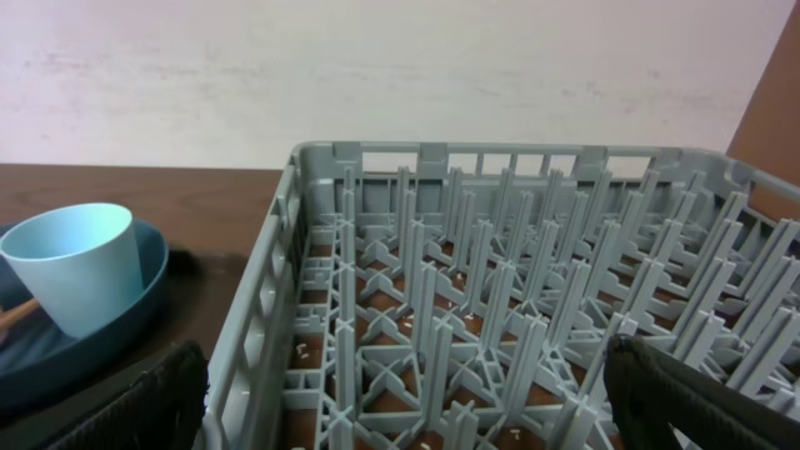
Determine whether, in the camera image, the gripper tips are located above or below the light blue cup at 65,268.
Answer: Below.
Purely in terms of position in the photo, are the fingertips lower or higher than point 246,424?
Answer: Higher.
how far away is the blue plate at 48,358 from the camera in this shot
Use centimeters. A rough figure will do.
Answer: 24cm.
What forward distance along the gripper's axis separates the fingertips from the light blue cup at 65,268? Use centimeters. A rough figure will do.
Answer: 15cm.
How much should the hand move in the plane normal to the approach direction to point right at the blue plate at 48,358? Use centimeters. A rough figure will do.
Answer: Left by 21cm; down by 10cm.
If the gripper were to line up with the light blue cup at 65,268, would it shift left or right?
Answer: Left.
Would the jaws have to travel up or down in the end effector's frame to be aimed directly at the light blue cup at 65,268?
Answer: Down.
